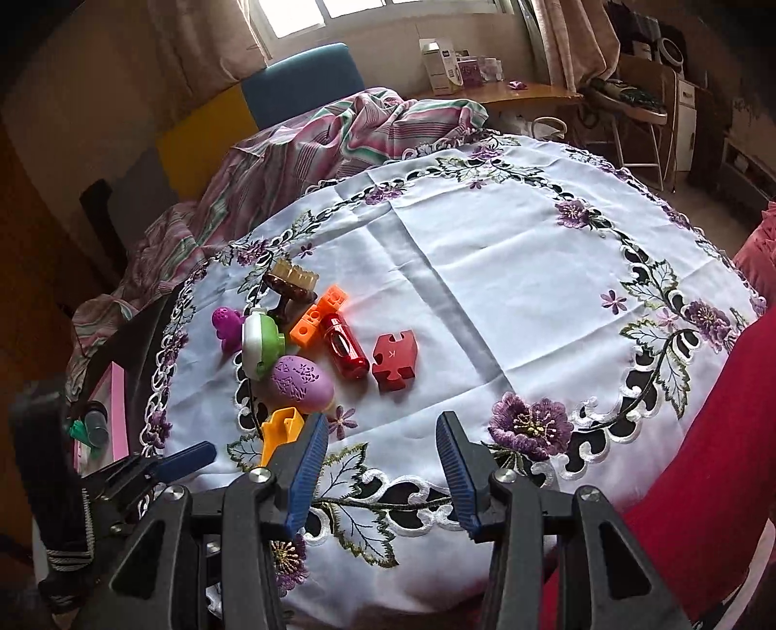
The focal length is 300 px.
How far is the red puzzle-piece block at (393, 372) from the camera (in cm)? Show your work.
True size ≈ 4.1 cm
Edge pixels: (392, 390), (396, 340)
Size in pixels = √((396 − 392)² + (390 − 340)²) = 50 px
Distance from the camera = focal length × true size ÷ size in pixels = 300 × 4.1 ÷ 50 = 24.6 cm
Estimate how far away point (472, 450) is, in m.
0.091
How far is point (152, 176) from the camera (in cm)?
73.7
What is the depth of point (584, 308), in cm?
21.8
